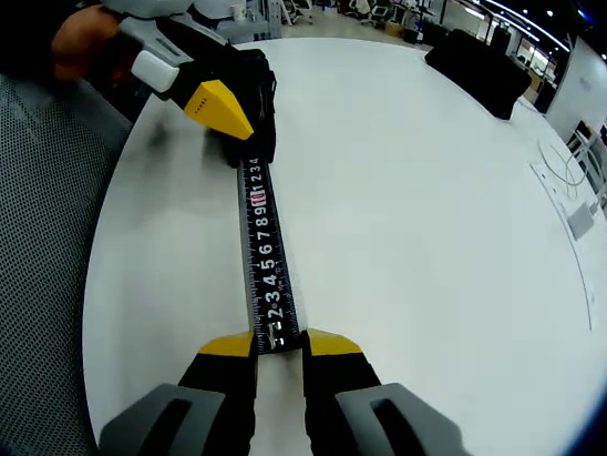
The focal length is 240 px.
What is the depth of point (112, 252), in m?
0.160
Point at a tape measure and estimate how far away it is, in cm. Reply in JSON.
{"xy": [269, 297], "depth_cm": 12.5}
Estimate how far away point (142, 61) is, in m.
0.115
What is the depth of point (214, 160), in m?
0.202
